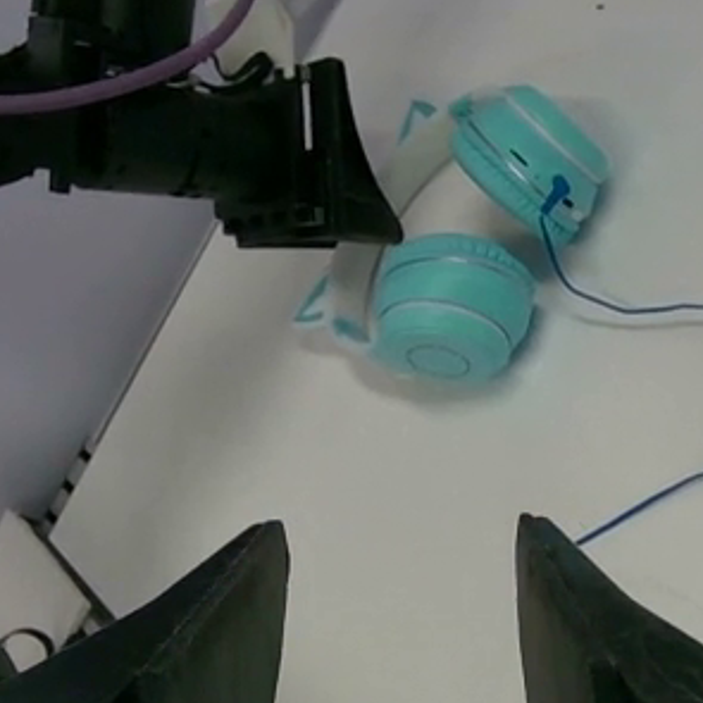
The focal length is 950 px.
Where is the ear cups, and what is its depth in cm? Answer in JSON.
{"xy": [453, 303], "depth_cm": 44.8}
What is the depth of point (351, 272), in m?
0.58
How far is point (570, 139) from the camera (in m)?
0.45
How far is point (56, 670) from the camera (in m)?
0.09
